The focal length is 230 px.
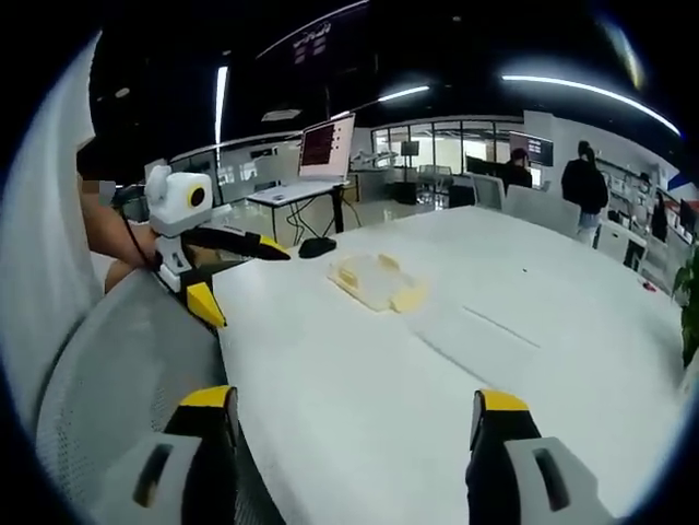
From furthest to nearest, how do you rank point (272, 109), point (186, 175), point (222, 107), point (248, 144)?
point (248, 144), point (272, 109), point (222, 107), point (186, 175)

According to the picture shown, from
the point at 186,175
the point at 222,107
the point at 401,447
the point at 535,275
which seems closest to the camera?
the point at 401,447

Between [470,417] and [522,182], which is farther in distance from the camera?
[522,182]

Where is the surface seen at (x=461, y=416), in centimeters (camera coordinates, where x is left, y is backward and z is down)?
(-11.2, -18.3, 13.8)

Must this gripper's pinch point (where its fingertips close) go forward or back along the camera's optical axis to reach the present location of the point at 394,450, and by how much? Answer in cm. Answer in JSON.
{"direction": "forward", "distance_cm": 3.6}

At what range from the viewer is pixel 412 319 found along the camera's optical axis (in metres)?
0.326

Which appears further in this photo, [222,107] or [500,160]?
[500,160]

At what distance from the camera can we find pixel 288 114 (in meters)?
4.123

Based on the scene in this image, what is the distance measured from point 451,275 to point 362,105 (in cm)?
552.2

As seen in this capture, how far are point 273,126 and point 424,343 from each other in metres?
5.961

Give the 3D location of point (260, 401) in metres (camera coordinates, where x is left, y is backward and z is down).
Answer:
(0.100, -0.216, 0.137)

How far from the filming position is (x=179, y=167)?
395.5 centimetres

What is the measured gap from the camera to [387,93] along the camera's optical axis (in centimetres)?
369.2

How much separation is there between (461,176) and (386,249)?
175.09 inches

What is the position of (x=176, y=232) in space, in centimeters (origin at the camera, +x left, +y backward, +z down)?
(19.6, -20.1, -5.3)

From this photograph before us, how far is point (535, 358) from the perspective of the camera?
0.727 ft

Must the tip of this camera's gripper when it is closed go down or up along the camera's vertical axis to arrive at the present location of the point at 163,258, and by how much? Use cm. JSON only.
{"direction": "up", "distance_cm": 7.7}

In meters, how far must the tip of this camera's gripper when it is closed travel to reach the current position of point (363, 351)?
0.157

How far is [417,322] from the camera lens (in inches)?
12.65

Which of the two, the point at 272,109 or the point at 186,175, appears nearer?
the point at 186,175

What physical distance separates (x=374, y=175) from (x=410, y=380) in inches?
199.54

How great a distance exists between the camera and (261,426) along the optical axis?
0.620ft

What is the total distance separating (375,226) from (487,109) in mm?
5367

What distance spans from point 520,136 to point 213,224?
123.26 inches

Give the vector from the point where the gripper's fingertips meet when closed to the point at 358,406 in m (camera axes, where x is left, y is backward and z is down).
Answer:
(0.003, -0.083, 0.075)

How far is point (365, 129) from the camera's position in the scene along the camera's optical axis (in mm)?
5222

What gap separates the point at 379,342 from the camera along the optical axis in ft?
0.956
